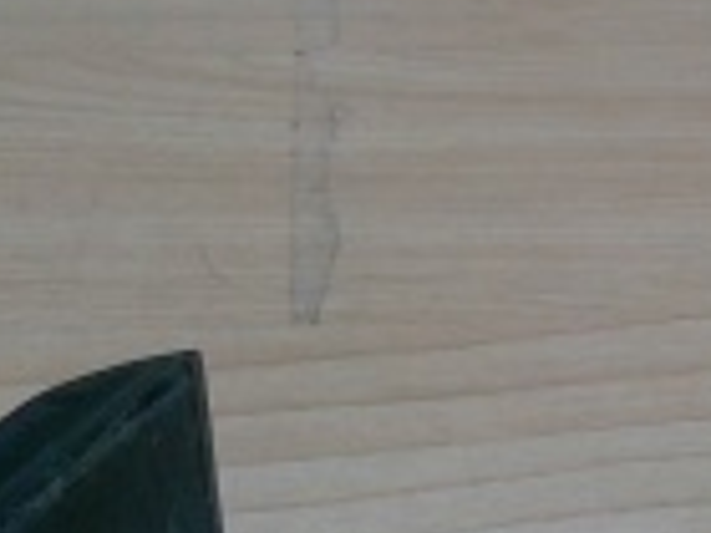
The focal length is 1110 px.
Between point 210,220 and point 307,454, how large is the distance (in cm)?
6.5

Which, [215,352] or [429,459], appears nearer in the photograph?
[429,459]

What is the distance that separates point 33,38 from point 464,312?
0.140 meters

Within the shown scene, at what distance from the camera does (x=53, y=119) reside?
0.258 metres

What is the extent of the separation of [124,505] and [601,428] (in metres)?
0.107

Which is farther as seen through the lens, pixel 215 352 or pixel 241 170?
pixel 241 170

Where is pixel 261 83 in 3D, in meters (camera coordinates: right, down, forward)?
(-0.019, -0.040, 0.264)

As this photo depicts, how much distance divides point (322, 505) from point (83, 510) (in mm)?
94

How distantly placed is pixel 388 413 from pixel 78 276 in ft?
0.219

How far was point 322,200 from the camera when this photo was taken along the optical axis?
22.8cm

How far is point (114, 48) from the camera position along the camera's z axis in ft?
0.920

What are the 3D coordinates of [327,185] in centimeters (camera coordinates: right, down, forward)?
(-0.4, -1.6, 23.2)

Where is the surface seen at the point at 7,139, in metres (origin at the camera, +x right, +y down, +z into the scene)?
(-0.068, -0.025, 0.253)

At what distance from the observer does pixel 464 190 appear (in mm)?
226

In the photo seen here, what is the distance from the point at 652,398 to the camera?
0.176 metres

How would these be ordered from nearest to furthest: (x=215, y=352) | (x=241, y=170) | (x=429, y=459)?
(x=429, y=459) → (x=215, y=352) → (x=241, y=170)

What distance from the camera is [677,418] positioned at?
171mm

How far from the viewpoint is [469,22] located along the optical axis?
283 millimetres

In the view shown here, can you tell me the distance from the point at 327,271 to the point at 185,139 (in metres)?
0.056

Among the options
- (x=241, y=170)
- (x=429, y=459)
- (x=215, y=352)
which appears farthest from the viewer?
(x=241, y=170)

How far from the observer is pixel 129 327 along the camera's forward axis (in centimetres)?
20.3

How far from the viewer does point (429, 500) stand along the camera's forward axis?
165mm
